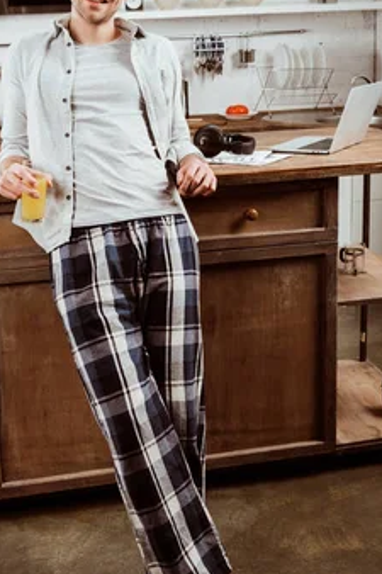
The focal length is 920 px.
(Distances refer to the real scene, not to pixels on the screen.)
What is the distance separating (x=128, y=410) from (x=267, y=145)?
50.4 inches

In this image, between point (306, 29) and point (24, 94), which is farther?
point (306, 29)

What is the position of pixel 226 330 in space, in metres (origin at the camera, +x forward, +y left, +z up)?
(2.82, -0.11, -0.13)

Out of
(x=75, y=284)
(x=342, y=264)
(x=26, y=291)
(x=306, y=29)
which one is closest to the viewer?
(x=75, y=284)

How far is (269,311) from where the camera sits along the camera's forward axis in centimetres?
284

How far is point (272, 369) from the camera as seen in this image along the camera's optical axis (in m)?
2.90

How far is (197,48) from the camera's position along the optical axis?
16.7ft

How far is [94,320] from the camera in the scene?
2.16 meters

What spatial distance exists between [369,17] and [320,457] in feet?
10.4

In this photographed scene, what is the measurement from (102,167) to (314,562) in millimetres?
1248

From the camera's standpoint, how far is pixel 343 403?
3348 mm

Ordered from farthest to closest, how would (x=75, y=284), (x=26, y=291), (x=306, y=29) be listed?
(x=306, y=29) → (x=26, y=291) → (x=75, y=284)

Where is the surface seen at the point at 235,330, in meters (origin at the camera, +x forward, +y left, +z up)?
(2.82, -0.13, -0.13)

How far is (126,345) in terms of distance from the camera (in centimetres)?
217

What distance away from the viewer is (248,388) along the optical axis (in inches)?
114

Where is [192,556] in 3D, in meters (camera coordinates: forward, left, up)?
(2.20, 0.00, -0.63)

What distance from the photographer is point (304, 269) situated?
2.83 metres

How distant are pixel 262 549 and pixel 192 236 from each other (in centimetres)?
97

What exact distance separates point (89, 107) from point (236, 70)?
3.16m

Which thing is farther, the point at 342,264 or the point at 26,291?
the point at 342,264

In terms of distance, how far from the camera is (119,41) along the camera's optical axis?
7.36 feet

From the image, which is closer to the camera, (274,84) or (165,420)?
(165,420)

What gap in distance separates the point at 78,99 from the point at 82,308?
509 millimetres
